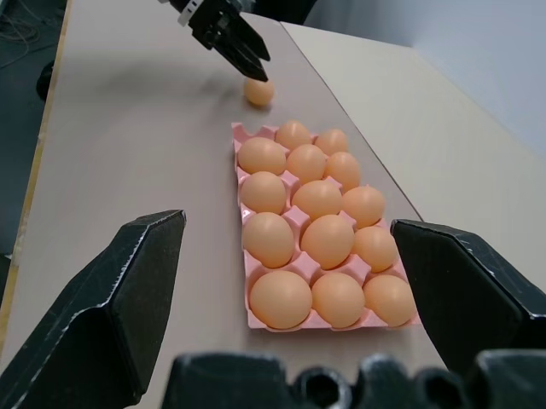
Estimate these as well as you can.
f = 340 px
the surface at (277, 112) distance to camera ... 46.6cm.
far object the surface at (344, 273) vs the surface at (229, 156) ... The surface at (229, 156).
nearest to cam (the surface at (113, 305)|the surface at (33, 171)) ... The surface at (113, 305).
sensor-to-surface at (131, 179) distance ... 30.9cm.
the surface at (113, 305) to the surface at (131, 179) dist ... 27.3cm.
the surface at (310, 216) depth (from camera) ... 29.4cm.
true distance the surface at (229, 156) to the surface at (277, 112) ... 12.8cm.
